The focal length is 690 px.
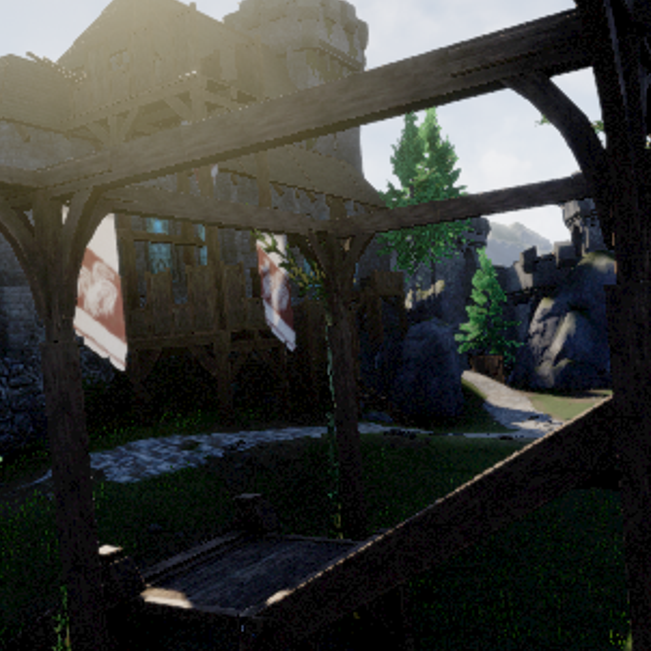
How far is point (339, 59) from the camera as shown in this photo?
4856 cm

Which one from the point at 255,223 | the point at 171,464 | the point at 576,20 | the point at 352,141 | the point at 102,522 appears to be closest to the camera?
the point at 576,20

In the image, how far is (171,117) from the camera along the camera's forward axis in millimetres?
25086

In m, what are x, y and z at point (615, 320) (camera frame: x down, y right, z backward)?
(-0.04, 1.98, -4.53)

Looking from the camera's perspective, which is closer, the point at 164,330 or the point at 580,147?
the point at 580,147

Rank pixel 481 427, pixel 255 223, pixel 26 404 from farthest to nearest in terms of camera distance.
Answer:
pixel 481 427, pixel 26 404, pixel 255 223

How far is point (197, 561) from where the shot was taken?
35.3 ft

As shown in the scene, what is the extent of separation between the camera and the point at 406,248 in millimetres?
44758

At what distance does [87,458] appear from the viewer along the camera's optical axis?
7946mm

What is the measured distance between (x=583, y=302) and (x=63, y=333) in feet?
169

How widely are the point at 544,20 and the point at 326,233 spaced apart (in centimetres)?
803

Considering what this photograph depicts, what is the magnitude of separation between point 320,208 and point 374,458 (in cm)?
2197

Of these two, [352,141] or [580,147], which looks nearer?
[580,147]

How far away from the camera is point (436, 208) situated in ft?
37.6

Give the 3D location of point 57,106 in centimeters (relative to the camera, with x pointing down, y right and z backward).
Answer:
(-807, -977, -2678)

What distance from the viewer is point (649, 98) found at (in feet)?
18.3

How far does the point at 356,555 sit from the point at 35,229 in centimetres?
498

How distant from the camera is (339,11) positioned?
47.8 m

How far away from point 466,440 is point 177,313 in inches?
482

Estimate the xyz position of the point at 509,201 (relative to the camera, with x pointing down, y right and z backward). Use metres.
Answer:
(-1.96, 2.95, -10.77)

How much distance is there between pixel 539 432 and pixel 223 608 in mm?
27738

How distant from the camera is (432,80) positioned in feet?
17.2

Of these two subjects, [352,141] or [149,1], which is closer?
[149,1]
